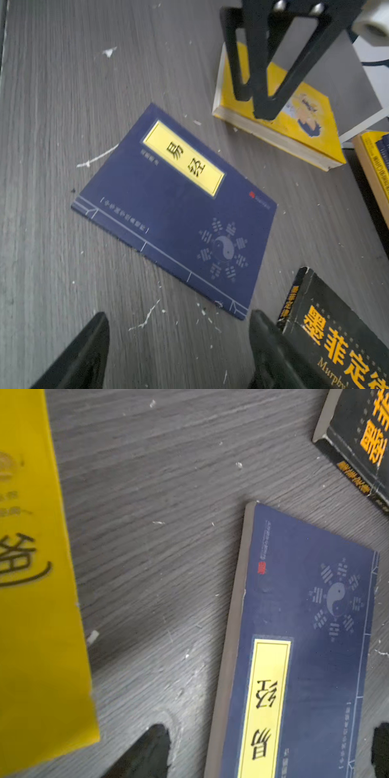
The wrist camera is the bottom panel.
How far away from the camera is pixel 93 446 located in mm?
145

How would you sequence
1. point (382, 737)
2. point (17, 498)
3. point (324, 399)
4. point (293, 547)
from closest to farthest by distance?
point (382, 737), point (17, 498), point (293, 547), point (324, 399)

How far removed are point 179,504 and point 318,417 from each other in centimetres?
12.8

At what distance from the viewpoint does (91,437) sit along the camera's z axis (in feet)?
0.474

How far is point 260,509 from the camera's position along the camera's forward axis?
0.523 feet

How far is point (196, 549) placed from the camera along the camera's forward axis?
0.161 meters

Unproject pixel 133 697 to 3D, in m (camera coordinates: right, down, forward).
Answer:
(-0.029, 0.055, 0.152)

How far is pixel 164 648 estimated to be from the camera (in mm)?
156

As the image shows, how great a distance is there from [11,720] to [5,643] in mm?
27

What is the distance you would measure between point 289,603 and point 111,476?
11.9 centimetres

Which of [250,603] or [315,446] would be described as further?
[315,446]

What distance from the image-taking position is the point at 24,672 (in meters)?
0.122

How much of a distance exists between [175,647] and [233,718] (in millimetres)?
51

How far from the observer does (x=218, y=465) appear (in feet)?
0.536

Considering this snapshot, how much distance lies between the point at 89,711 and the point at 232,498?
125mm

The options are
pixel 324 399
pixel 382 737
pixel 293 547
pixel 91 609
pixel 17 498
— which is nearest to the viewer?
pixel 382 737

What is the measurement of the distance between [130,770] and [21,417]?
0.117 m

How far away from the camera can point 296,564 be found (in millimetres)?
170

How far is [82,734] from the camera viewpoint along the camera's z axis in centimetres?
12.6

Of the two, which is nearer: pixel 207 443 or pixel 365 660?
pixel 207 443

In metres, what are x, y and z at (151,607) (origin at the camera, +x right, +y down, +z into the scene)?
(-0.020, 0.012, 0.154)

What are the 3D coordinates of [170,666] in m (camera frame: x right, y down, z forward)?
(-0.012, 0.043, 0.158)

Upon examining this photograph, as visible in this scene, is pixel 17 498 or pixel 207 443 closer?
pixel 17 498
